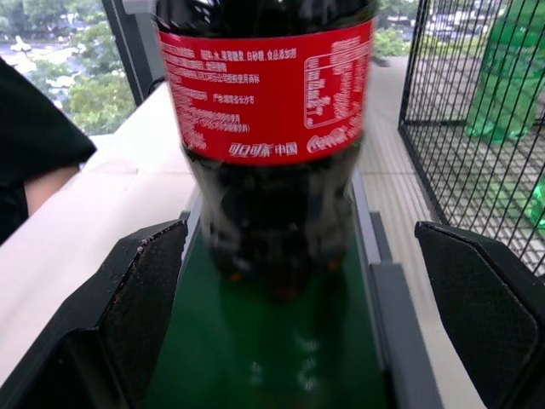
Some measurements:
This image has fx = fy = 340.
Query: Guess how far the surface at column 211, row 290 is from the lens.
Result: 13.7 cm
Query: How far away from the viewer does the surface at column 167, row 283 sit?
Result: 8.5 cm
Query: How far away from the viewer does the surface at column 396, row 377 sit?
Result: 10.7 cm
Query: Checking: how far is the surface at column 54, row 269 from my camera right now?
Result: 25.1 cm
Query: Which one is more distant from the lens: the surface at column 145, row 163 or the surface at column 13, row 272?
Result: the surface at column 145, row 163
Query: What's the z-distance of the surface at column 125, row 265 from the camera?
Result: 6.6 cm
Query: Measure the surface at column 54, row 269 to the surface at column 396, row 377, straight line.
Result: 25.1 cm
